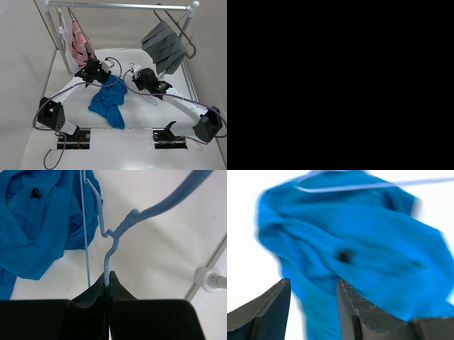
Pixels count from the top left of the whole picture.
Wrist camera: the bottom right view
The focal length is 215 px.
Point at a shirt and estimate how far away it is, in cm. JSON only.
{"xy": [362, 257], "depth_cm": 24.9}
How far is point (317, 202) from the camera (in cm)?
26.4
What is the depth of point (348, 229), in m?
0.252
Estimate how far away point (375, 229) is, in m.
0.248
